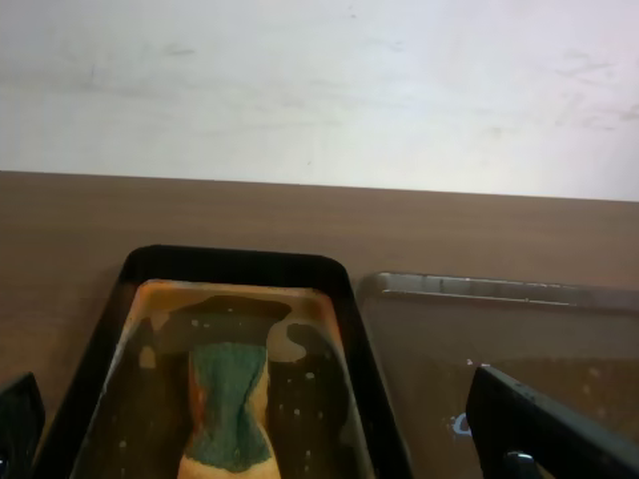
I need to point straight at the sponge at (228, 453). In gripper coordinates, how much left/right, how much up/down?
1.6 centimeters to the left, 14.1 centimeters down
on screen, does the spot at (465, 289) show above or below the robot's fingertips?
above
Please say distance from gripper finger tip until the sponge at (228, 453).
17.0 centimeters
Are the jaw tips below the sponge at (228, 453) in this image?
no
